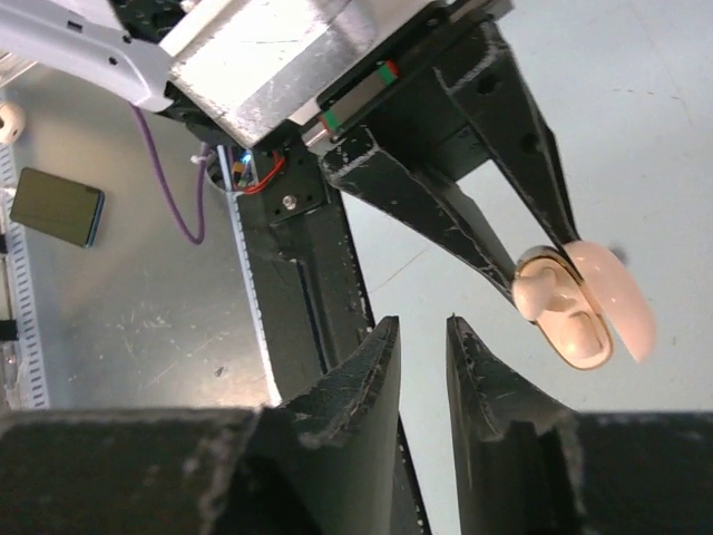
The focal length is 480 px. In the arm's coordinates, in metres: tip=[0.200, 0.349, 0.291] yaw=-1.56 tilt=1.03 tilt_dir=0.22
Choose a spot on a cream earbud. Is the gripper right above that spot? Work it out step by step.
Cream earbud: pixel (567, 300)
Going straight down, the gripper lands at: (530, 324)
Gap right in the picture ≈ 0.040 m
Gap up in the picture ≈ 0.009 m
Picture right, in the arm's axes = (cos(yaw), sin(yaw)) = (cos(-1.56), sin(-1.56)) = (0.011, -1.000)
Picture up, in the arm's axes = (-sin(yaw), cos(yaw)) = (1.000, 0.011)
Move = gap right × picture right + gap up × picture up = 0.040 × (0.011, -1.000) + 0.009 × (1.000, 0.011) = (0.009, -0.040) m
New position = tip + move = (0.200, 0.349) + (0.009, -0.040) = (0.209, 0.309) m
Length of the move = √(0.009² + (-0.040)²) = 0.041 m
Lined up (within 0.02 m)? 0.041 ≥ 0.02, so no
